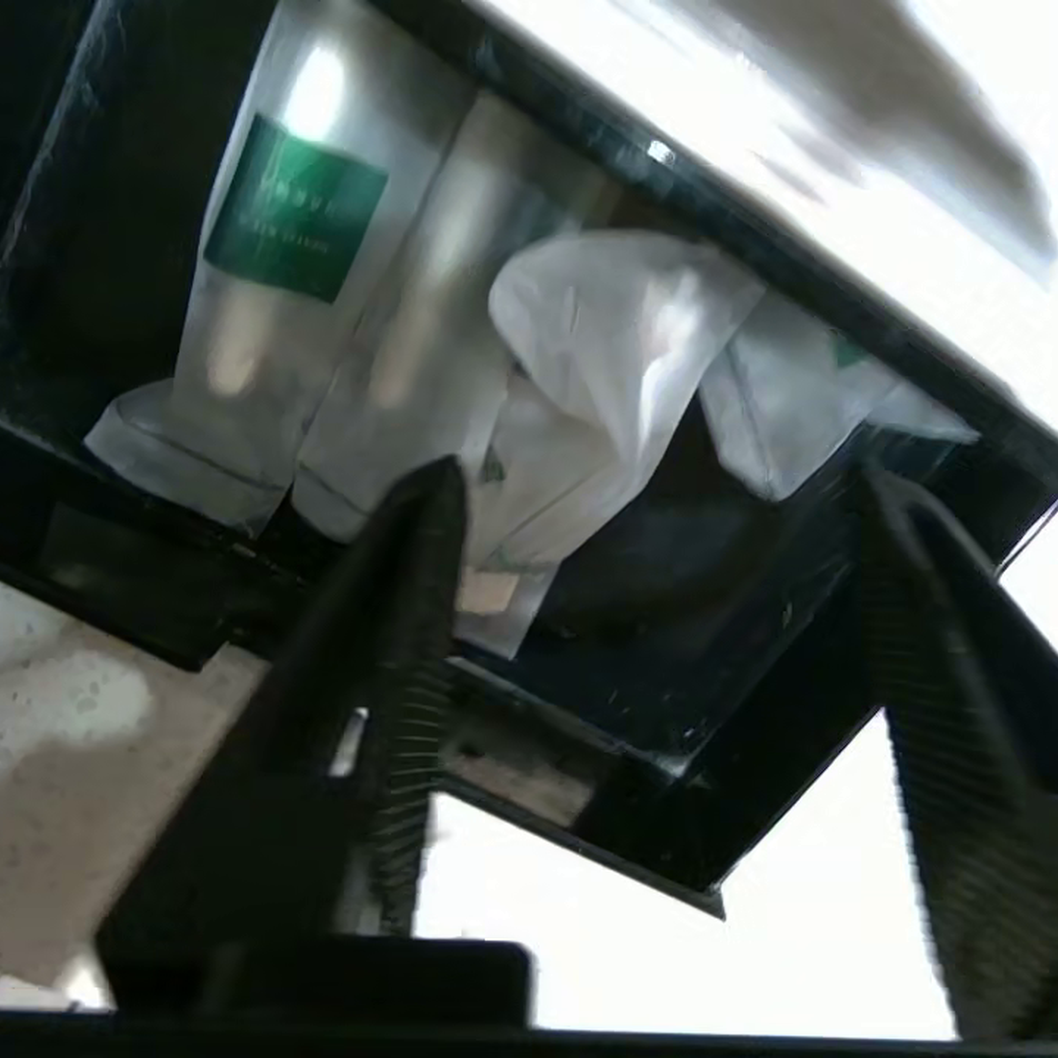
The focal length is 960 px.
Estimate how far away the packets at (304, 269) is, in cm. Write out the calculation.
Physical size ≈ 3.2 cm
Opposite edges: (204, 222), (367, 299)
Apparent size = √((367 - 204)² + (299 - 222)²) = 180 px
Depth = focal length · physical size / apparent size = 960 · 3.2 / 180 = 17.1 cm
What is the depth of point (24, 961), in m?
0.273
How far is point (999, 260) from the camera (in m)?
0.147
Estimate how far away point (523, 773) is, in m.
0.217
